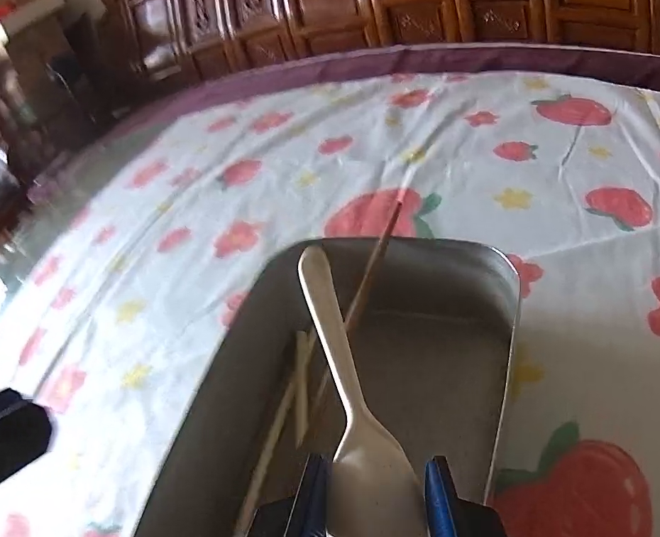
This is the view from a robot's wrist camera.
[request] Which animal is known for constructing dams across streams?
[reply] The beaver is known for constructing dams across streams.
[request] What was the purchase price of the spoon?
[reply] The photo cannot show this.
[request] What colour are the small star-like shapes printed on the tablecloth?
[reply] The small star-like shapes are yellow.
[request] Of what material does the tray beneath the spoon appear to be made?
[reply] It appears to be metal.
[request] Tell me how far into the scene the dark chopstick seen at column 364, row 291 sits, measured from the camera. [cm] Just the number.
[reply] 22.3
